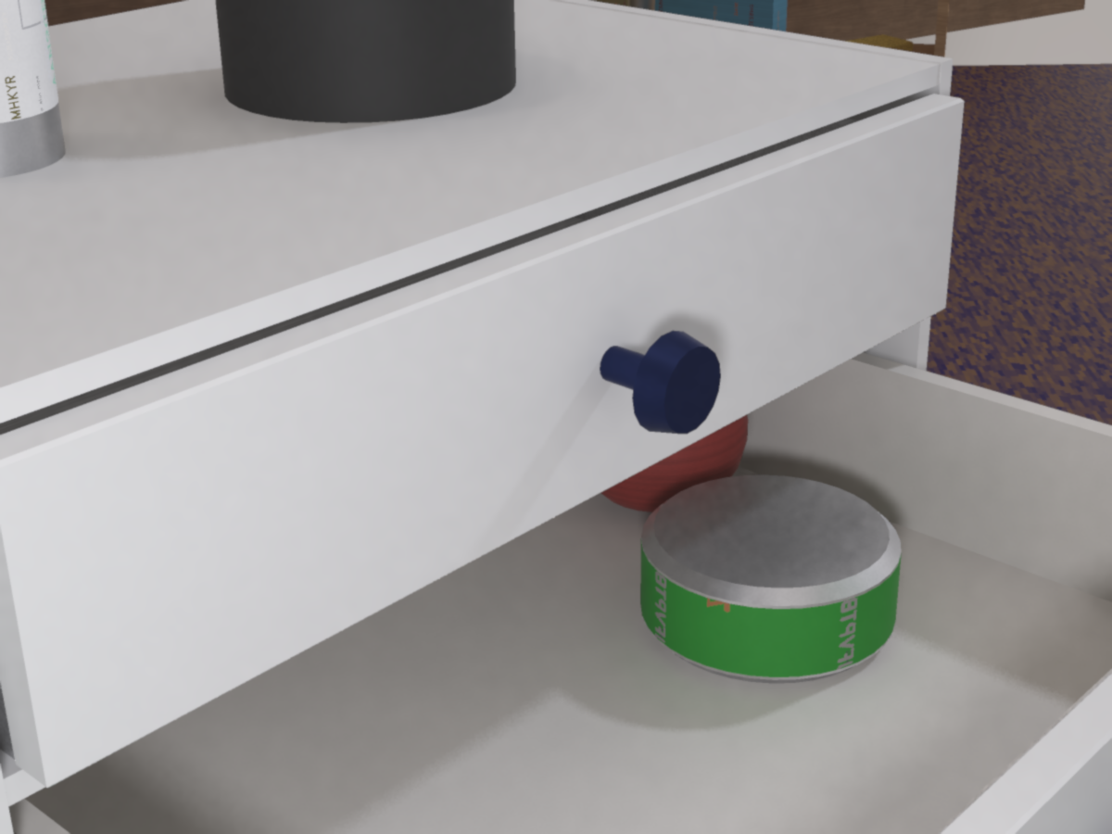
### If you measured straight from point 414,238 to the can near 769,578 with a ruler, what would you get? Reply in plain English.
approx 17.8cm

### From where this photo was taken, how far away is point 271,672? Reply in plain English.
Close to 53.8cm.

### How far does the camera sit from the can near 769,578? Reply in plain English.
Roughly 51.9cm.

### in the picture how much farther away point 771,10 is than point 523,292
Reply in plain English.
162.9cm, approximately.

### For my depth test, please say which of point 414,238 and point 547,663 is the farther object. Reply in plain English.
It's point 547,663.

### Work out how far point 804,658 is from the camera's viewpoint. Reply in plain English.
Close to 52.0cm.

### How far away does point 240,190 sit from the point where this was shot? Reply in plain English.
Its depth is about 44.3cm.

